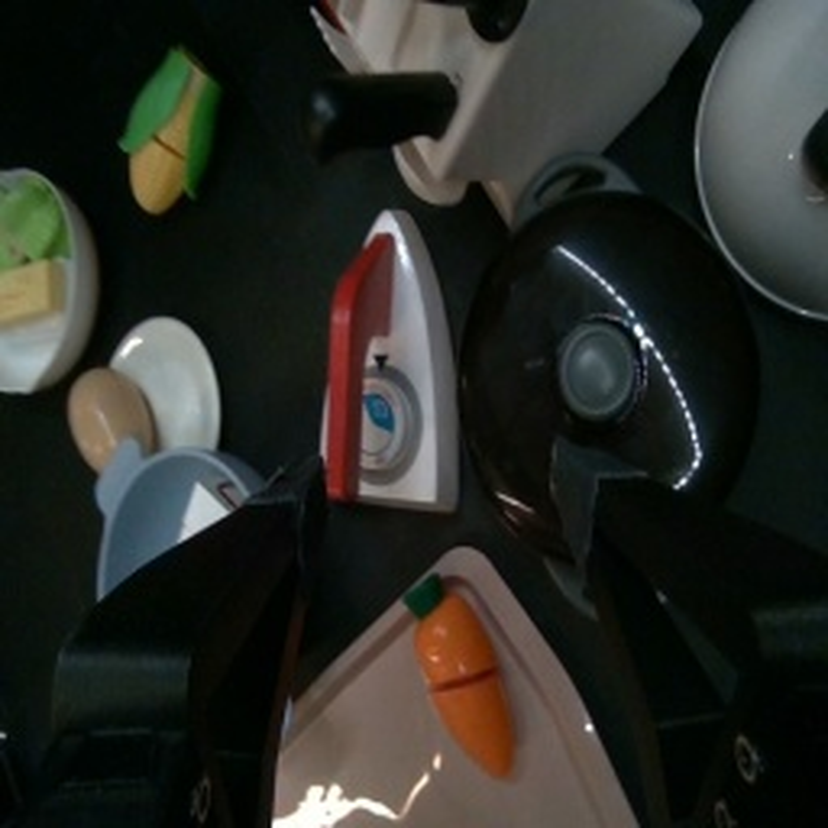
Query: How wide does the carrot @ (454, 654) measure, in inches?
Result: Side to side, the width of the carrot @ (454, 654) is about 1.2in.
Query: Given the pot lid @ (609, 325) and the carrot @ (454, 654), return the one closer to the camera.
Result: Depth-wise, of the pot lid @ (609, 325) and the carrot @ (454, 654), the nearer is the pot lid.
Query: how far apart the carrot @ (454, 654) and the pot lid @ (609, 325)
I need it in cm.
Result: As the crow flies, the carrot @ (454, 654) to the pot lid @ (609, 325) is 13.7cm.
